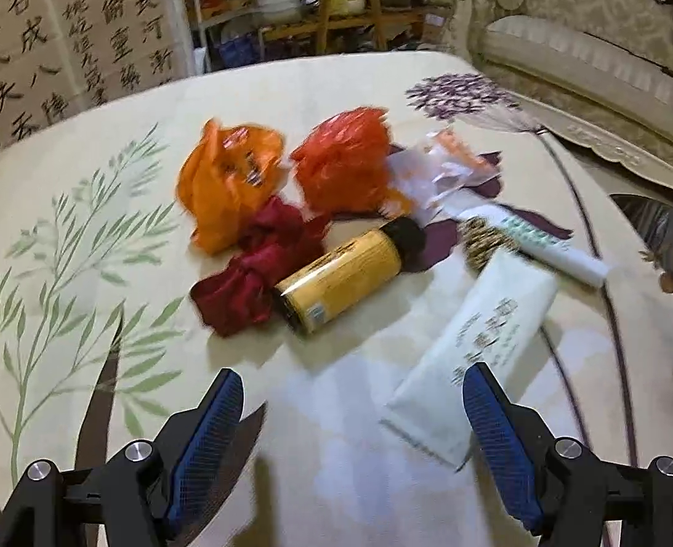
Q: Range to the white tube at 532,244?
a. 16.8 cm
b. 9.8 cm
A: a. 16.8 cm
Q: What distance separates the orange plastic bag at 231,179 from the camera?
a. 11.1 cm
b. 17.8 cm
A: b. 17.8 cm
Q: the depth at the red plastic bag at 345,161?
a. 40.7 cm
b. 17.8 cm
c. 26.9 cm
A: b. 17.8 cm
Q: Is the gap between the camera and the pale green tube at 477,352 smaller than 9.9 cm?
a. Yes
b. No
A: b. No
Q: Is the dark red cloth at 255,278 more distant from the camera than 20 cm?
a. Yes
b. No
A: b. No
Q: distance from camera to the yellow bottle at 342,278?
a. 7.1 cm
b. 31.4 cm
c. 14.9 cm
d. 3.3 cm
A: c. 14.9 cm
